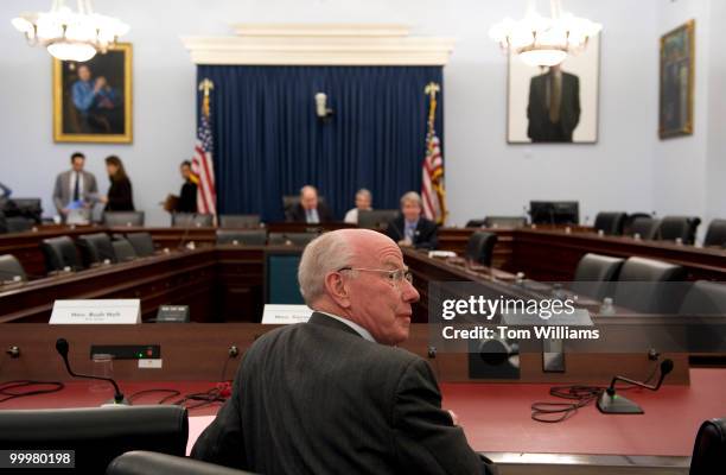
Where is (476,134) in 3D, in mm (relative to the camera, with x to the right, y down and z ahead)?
(1906, -1726, 13289)

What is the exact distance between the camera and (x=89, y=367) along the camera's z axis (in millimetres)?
2814

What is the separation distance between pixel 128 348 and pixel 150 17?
11414 millimetres

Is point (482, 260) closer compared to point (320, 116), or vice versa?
point (482, 260)

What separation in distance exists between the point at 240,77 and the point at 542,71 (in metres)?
4.93

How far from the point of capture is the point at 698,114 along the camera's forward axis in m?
11.2

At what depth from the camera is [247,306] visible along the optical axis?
817cm

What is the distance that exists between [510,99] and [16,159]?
8313 mm

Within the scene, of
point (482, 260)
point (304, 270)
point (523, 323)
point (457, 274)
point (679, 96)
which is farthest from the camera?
point (679, 96)

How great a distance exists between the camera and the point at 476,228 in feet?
35.3

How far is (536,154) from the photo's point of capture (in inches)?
520

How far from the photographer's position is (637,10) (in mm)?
13062

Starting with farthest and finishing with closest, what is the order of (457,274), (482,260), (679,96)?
(679,96)
(482,260)
(457,274)

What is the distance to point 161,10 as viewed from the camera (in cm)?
1316

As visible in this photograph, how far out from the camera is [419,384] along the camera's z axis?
4.70 feet

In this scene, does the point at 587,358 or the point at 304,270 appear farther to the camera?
the point at 587,358

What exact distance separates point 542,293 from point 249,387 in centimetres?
220

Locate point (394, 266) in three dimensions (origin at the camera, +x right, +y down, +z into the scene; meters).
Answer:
(0.07, 0.07, 1.79)

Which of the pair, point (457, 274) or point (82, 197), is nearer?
point (457, 274)

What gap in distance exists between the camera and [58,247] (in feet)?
21.1

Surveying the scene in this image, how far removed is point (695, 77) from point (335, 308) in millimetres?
10890

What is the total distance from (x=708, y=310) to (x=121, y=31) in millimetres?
8026

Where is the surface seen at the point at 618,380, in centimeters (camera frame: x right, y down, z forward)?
(87, 49, 270)
